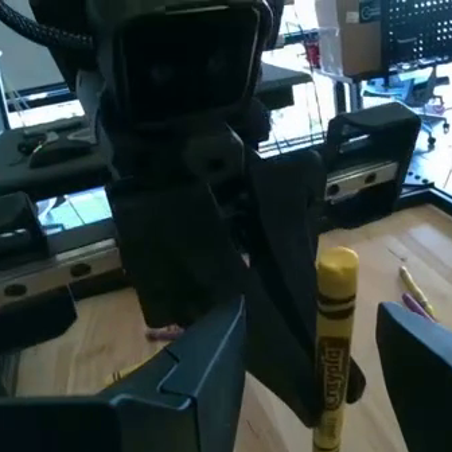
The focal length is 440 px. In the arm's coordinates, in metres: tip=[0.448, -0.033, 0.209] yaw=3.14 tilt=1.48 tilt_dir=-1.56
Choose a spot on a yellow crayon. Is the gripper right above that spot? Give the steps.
Yellow crayon: pixel (336, 261)
Where the gripper would land: (331, 371)
Gap right in the picture ≈ 0.004 m
Gap up in the picture ≈ -0.010 m, ignoring height (the point only appears above the landing spot because of the viewpoint)
Picture right, in the arm's axes = (cos(yaw), sin(yaw)) = (cos(3.14), sin(3.14)) = (-1.000, 0.002)
Picture up, in the arm's axes = (-sin(yaw), cos(yaw)) = (-0.002, -1.000)
Move = gap right × picture right + gap up × picture up = 0.004 × (-1.000, 0.002) + (-0.010) × (-0.002, -1.000) = (-0.004, 0.010) m
Goal = tip + move = (0.448, -0.033) + (-0.004, 0.010) = (0.444, -0.023) m
Length of the move = √((-0.004)² + 0.010²) = 0.011 m
Lined up (within 0.02 m)? 0.011 < 0.02, so yes
